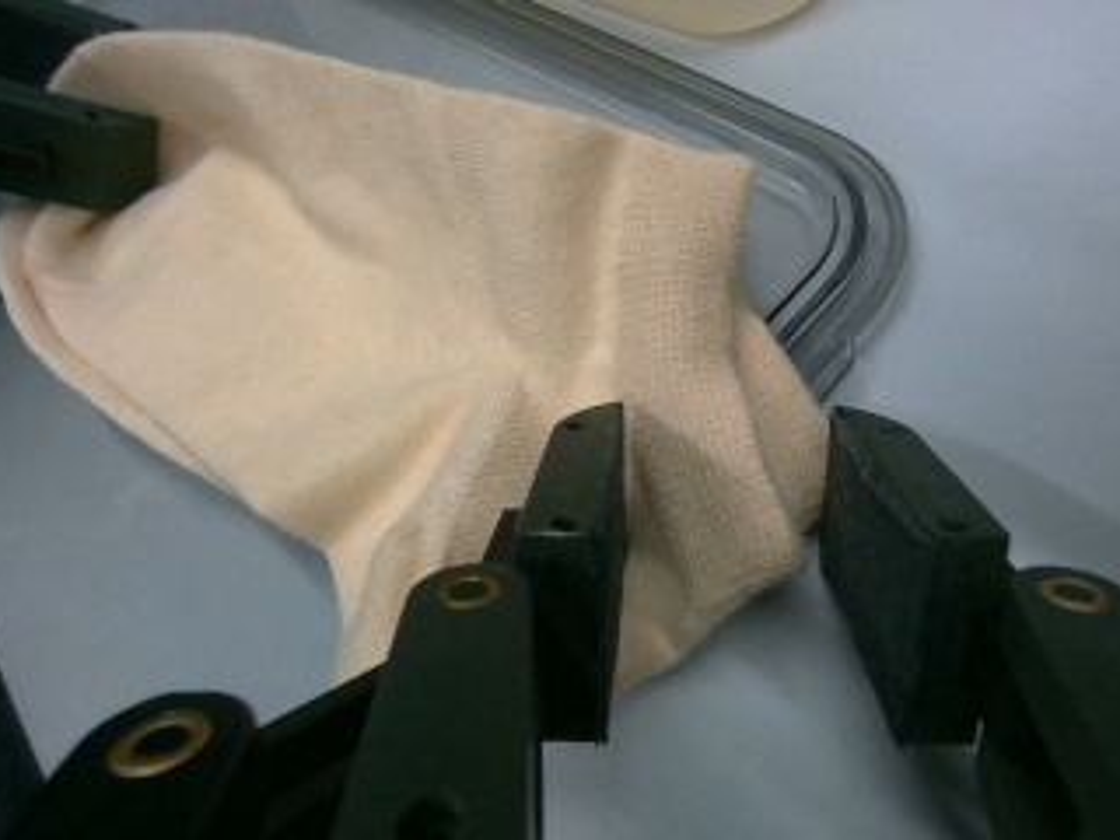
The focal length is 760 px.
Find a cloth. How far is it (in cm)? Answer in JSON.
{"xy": [414, 267], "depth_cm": 12.8}
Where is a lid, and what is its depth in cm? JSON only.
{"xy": [488, 43], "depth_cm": 18.9}
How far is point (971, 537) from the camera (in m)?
0.067
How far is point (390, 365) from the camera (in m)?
0.122
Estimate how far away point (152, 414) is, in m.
0.135
